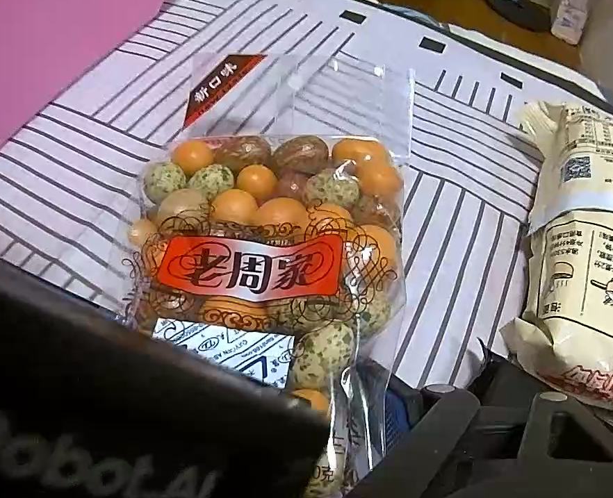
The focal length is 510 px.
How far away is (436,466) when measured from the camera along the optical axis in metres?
0.074

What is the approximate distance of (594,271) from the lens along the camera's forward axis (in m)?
0.171

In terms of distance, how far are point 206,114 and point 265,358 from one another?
139mm

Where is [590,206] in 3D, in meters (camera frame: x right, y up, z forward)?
(0.114, 0.016, 0.184)

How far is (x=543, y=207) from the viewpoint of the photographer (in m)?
0.207

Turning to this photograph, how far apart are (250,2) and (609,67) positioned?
117.5 cm

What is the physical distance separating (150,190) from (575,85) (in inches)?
12.67

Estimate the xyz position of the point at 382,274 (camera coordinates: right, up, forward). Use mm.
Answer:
(21, -7, 139)

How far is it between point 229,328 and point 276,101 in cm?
14.5

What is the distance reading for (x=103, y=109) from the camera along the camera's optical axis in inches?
8.97

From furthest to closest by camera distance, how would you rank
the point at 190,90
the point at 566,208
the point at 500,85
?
the point at 500,85, the point at 190,90, the point at 566,208

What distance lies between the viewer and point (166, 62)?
25.5 cm

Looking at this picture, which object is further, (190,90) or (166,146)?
(190,90)

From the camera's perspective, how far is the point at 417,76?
0.285 m

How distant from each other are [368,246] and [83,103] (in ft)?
0.549

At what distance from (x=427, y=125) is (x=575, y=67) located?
131.3 centimetres

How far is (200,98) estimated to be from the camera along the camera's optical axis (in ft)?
0.769

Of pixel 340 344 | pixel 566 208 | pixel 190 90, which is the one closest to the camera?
pixel 340 344

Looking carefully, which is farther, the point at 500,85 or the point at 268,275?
the point at 500,85

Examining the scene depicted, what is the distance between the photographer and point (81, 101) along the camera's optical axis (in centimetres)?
22.9

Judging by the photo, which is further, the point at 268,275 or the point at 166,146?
the point at 166,146

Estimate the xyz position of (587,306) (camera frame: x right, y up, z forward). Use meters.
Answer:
(0.102, -0.020, 0.165)

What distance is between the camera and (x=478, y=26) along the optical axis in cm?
126.5
